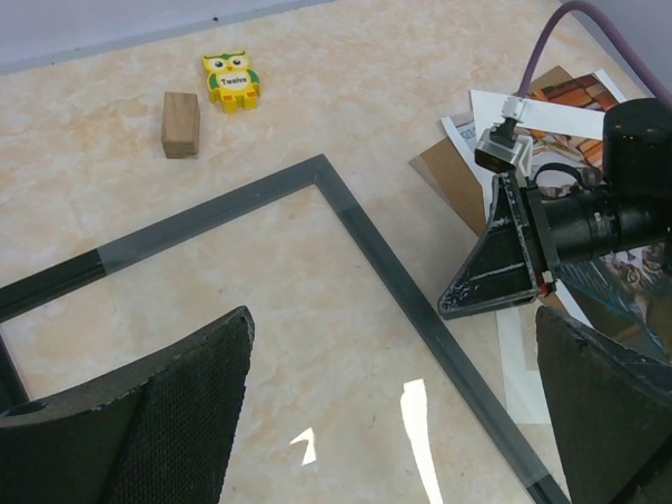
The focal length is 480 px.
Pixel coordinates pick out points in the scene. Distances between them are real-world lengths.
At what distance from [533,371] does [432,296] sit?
123mm

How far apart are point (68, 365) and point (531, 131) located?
545 mm

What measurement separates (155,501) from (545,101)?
25.70 inches

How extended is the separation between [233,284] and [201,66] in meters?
0.265

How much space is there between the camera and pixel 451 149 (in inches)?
21.75

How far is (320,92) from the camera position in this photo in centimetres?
56.4

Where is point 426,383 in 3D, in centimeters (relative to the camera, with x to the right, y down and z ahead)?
(8.3, 12.0, 43.1)

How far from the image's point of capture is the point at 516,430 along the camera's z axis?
0.420 metres

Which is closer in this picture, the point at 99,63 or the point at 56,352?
the point at 56,352

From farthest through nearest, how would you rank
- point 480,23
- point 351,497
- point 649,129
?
point 480,23 > point 351,497 > point 649,129

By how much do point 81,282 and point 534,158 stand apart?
494 millimetres

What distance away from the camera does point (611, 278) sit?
1.648 feet

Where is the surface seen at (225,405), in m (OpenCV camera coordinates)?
(-0.028, 0.039, 0.126)

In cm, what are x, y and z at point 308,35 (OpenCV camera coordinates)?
(-3.2, -26.7, 60.1)

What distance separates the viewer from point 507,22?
26.39 inches

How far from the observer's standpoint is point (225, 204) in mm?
478

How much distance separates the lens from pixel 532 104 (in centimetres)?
60.2

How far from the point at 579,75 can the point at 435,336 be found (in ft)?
1.498

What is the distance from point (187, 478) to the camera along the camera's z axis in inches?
4.08

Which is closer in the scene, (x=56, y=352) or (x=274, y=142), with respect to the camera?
(x=56, y=352)

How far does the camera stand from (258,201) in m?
0.487

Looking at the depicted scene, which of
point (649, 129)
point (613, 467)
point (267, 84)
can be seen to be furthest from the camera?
point (267, 84)
